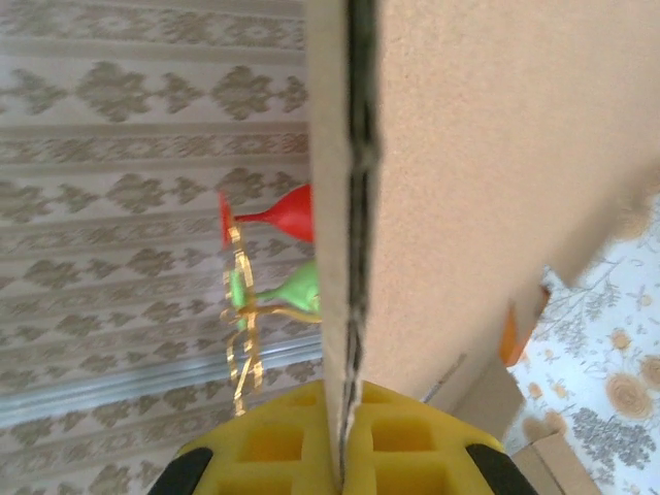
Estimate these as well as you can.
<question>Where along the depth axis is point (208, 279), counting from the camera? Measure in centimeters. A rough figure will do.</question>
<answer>71 cm.</answer>
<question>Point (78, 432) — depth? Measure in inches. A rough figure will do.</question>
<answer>Roughly 31 in.</answer>
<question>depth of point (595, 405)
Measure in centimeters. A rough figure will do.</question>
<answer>Approximately 41 cm.</answer>
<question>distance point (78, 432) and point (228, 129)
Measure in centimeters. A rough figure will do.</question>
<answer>It comes to 70 cm.</answer>
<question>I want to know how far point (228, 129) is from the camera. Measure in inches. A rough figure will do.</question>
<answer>Close to 20 in.</answer>
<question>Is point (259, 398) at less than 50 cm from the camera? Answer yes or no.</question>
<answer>no</answer>
